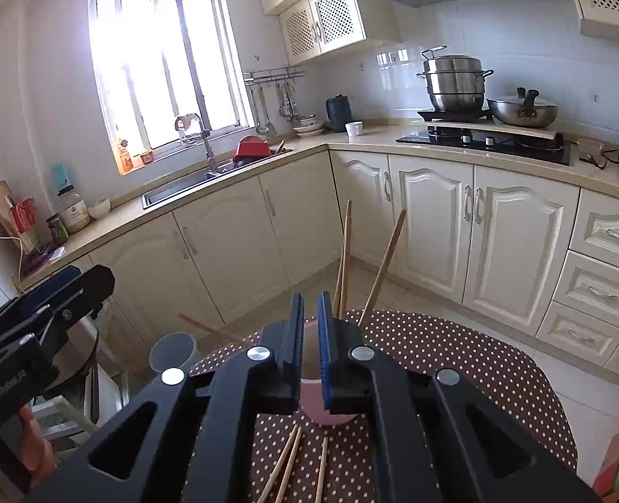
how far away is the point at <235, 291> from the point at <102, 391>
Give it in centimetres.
About 83.0 centimetres.
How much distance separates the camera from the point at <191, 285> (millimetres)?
I'd say 1183 millimetres.
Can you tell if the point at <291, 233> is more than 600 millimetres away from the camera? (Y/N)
Y.
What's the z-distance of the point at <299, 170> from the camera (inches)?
It's 52.4 inches away.
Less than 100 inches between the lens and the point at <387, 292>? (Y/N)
Y.
